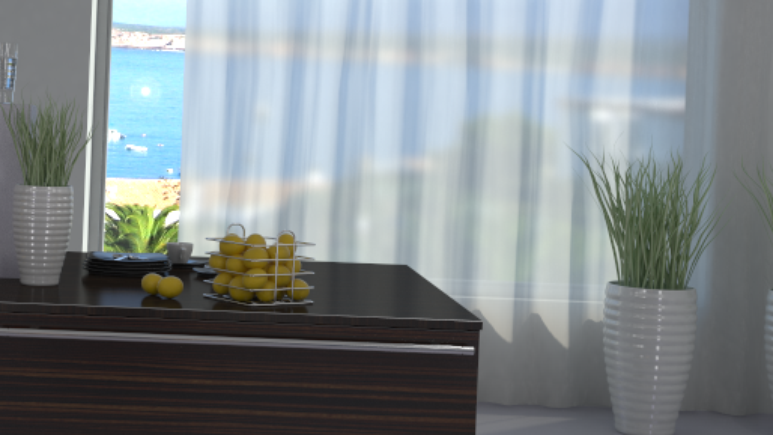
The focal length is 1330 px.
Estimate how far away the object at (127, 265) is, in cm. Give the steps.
Endpoints: (84, 265), (170, 267)
Actual size: about 23.8 cm
Size in the image = sqrt((170 - 84)^2 + (267 - 265)^2) = 86 px
Depth = focal length * actual size / size in the image = 1330 * 23.8 / 86 = 368.1 cm
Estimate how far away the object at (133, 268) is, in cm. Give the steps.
Endpoints: (84, 268), (171, 269)
Actual size: about 23.7 cm
Size in the image = sqrt((171 - 84)^2 + (269 - 268)^2) = 87 px
Depth = focal length * actual size / size in the image = 1330 * 23.7 / 87 = 362.3 cm
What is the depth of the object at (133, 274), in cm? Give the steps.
Endpoints: (86, 275), (170, 269)
Actual size: about 23.3 cm
Size in the image = sqrt((170 - 86)^2 + (275 - 269)^2) = 84 px
Depth = focal length * actual size / size in the image = 1330 * 23.3 / 84 = 368.9 cm
